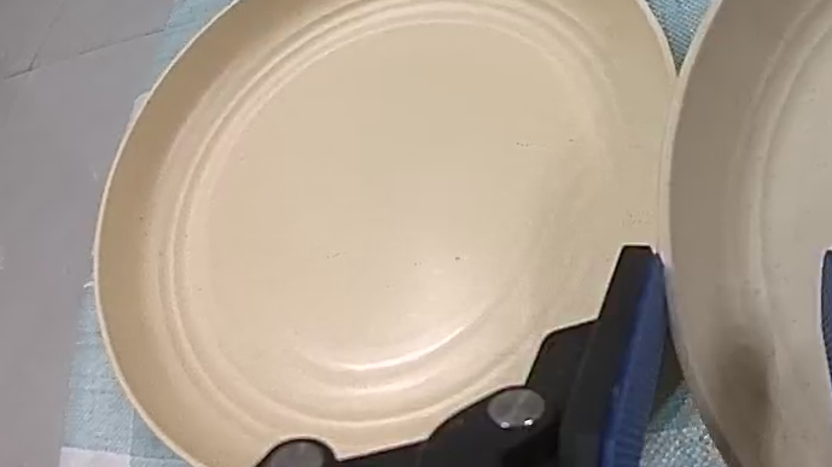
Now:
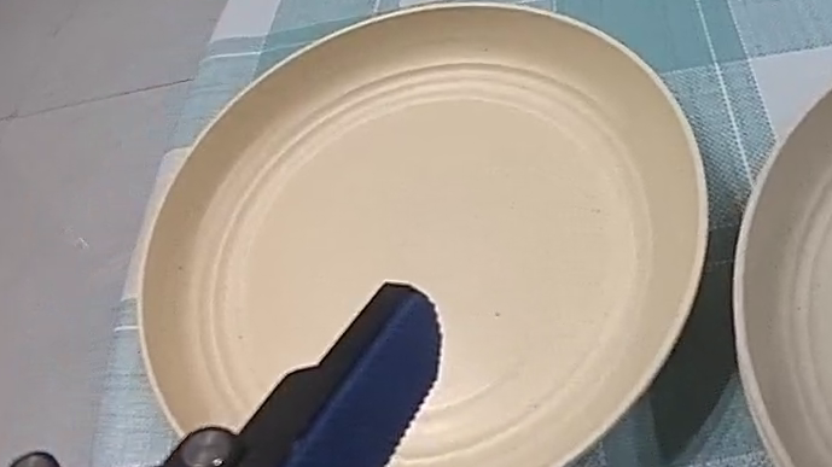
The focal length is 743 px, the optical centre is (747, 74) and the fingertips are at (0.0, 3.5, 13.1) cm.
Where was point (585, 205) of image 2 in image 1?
[558, 133]
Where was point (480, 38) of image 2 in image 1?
out of view
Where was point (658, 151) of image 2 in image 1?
[635, 68]
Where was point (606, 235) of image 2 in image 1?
[580, 166]
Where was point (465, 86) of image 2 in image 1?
[438, 7]
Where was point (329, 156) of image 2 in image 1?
[294, 89]
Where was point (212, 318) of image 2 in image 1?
[171, 269]
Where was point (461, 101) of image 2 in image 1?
[434, 24]
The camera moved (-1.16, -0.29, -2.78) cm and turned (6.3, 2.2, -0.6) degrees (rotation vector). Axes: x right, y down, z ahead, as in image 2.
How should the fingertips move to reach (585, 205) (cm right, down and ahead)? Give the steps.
Match in image 1: (558, 133)
Lens distortion: small
Without the rotation = (558, 133) rotated by (-6.3, -2.2, 0.6) degrees = (523, 215)
Disparity in x = 523 - 585 = -62 px
Pixels from centre = 523 - 747 = -224 px
Depth = (focal length * move right - pixels from centre * move ahead) / disparity = (743 * (-1.16) - (-224) * (-2.78)) / (-62) = (-861.88 - 622.72) / (-62) = -1484.6 / (-62) = 23.9 cm
Right of the camera ~ -5.4 cm
Down from the camera ~ 4.3 cm
From the fingertips = (right, down, depth) - fingertips = (-5.4, 4.3, 23.9) - (0.0, 3.5, 13.1) = (-5.4, 0.8, 10.8) cm
Between the fingers? no
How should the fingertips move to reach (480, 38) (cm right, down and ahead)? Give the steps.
Match in image 1: out of view, so can't triangulate
Depth ~ 27.7 cm
Right of the camera ~ -10.5 cm
Down from the camera ~ -1.4 cm
From the fingertips = (right, down, depth) - fingertips = (-10.5, -1.4, 27.7) - (0.0, 3.5, 13.1) = (-10.5, -4.9, 14.6) cm
Between the fingers? no
